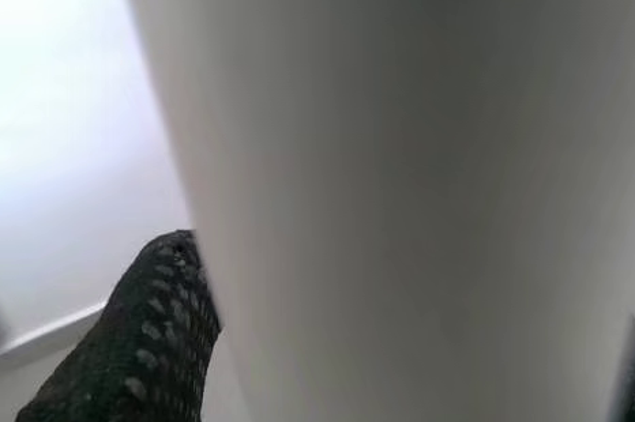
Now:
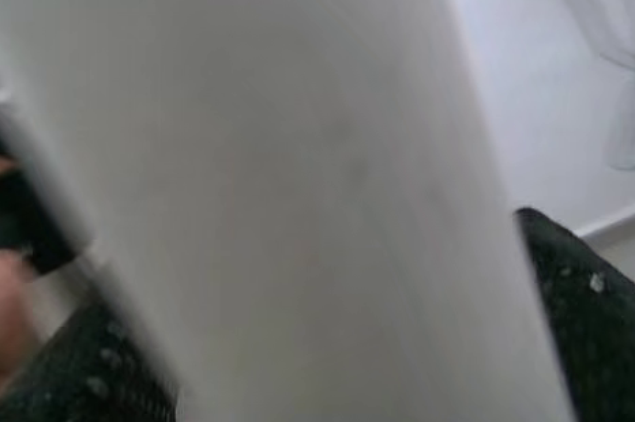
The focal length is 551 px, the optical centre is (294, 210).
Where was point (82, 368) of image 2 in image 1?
on the gripper
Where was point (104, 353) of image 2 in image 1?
on the gripper
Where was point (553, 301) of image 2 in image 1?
on the gripper
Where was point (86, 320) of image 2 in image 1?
on the gripper
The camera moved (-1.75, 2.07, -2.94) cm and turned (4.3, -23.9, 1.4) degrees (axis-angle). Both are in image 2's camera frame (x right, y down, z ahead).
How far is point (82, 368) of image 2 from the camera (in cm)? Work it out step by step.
Match in image 1: it moves with the camera, so can't triangulate
Depth by eye ≈ 6.5 cm
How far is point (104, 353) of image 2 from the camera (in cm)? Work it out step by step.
Match in image 1: it moves with the camera, so can't triangulate
Depth by eye ≈ 6.6 cm
